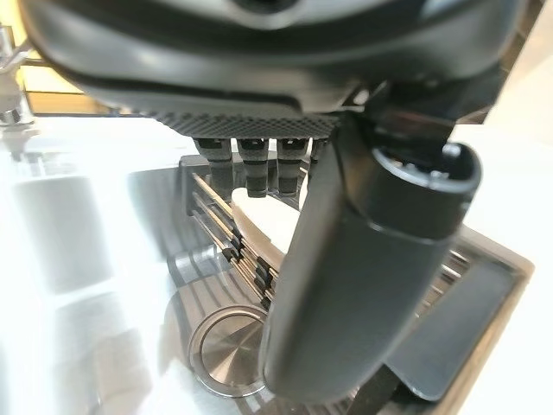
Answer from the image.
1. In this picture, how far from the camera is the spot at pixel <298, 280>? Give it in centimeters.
Roughly 6.6 cm from the viewpoint.
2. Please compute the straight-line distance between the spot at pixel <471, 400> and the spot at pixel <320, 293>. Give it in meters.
Roughly 0.142 m in a straight line.
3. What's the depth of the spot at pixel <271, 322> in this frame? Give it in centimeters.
The depth is 8.6 cm.
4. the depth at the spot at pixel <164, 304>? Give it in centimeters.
That's 39.9 cm.
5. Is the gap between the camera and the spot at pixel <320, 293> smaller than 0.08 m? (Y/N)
Y.
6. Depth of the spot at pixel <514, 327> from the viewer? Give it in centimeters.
Roughly 19.1 cm.
